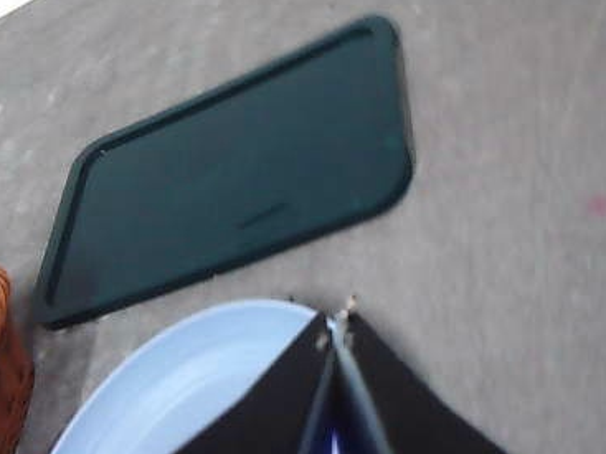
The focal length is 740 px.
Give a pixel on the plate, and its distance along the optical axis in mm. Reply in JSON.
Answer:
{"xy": [184, 395], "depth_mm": 394}

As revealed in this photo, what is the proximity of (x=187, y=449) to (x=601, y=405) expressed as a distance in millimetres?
234

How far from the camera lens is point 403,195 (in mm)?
389

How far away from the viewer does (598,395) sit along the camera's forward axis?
28.2 centimetres

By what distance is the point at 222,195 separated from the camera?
1.513ft

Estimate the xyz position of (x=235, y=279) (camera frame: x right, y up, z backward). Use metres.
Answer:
(-0.038, -0.030, -0.423)

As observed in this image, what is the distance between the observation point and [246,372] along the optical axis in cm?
37.9

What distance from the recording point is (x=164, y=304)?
44.4 centimetres

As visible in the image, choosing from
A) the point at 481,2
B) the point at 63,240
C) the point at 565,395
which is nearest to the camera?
the point at 565,395

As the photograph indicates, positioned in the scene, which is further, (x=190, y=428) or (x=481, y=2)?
(x=481, y=2)

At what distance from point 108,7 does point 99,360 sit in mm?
427

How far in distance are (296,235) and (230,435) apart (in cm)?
31.8

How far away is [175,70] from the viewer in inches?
23.43

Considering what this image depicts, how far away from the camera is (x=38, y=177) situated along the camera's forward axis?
2.010ft

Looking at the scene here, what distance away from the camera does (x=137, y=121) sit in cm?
57.7

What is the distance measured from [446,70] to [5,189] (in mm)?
393

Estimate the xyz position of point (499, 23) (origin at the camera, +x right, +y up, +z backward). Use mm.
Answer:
(115, 119, -425)

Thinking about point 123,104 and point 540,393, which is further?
point 123,104
